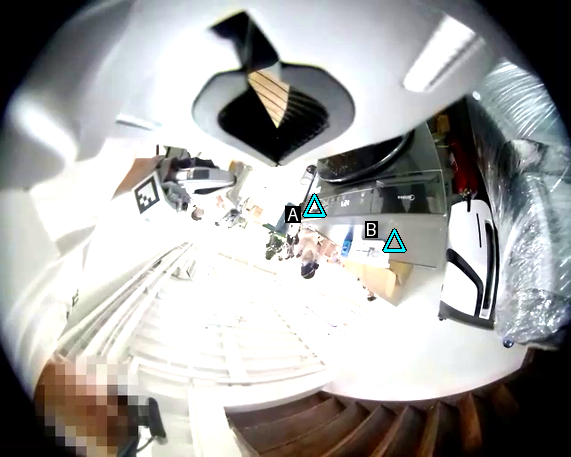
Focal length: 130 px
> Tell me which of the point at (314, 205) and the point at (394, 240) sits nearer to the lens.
the point at (394, 240)
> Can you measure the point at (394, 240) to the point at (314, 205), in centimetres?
36 centimeters
